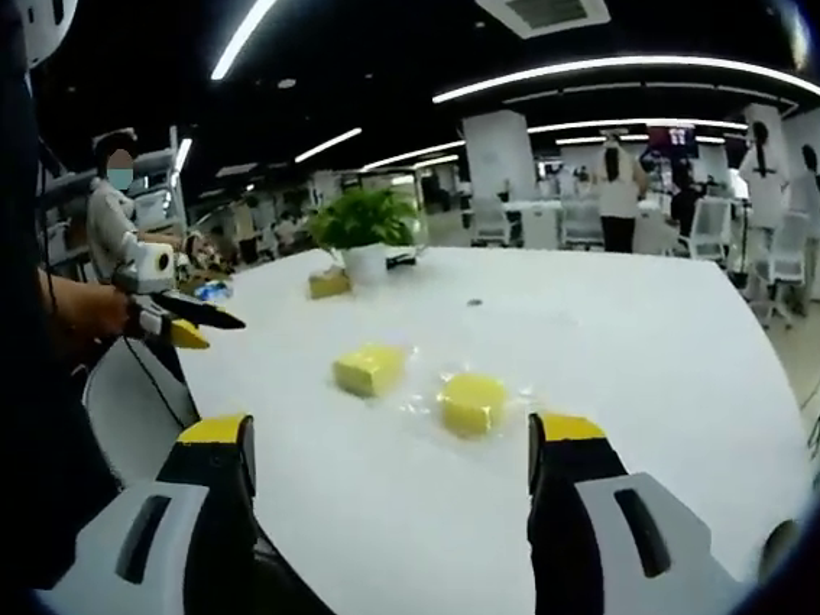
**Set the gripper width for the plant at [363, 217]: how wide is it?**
180mm.

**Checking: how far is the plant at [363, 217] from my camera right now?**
934mm.

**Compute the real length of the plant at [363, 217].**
355mm.

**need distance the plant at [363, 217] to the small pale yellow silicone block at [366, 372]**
619mm.

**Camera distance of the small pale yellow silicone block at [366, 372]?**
413mm.

